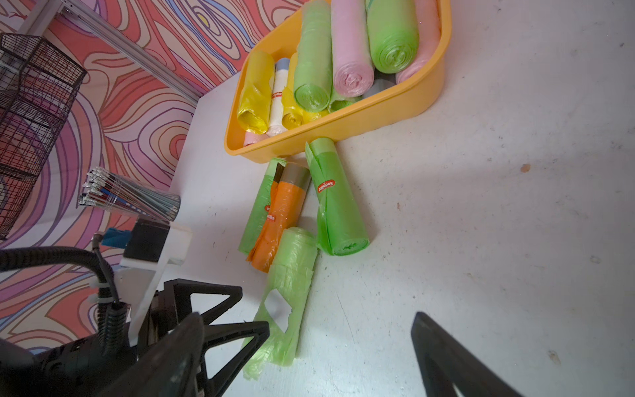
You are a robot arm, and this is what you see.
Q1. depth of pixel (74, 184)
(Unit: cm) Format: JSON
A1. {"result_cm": 57.1}

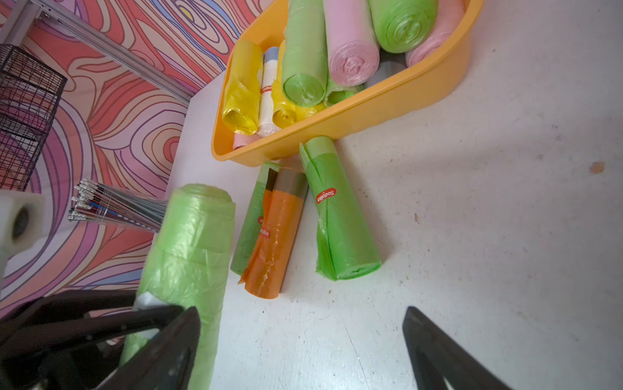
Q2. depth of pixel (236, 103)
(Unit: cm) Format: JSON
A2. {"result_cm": 31.3}

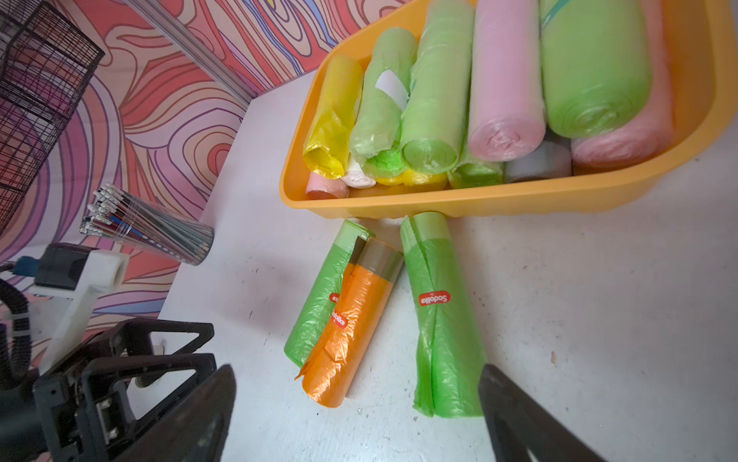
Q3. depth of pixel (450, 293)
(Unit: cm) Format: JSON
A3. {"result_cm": 20.7}

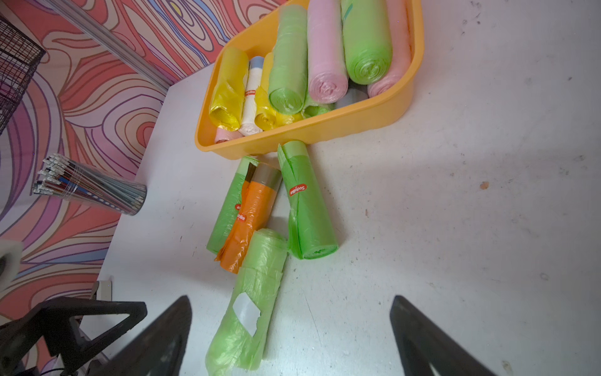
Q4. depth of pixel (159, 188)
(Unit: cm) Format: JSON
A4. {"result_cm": 54.1}

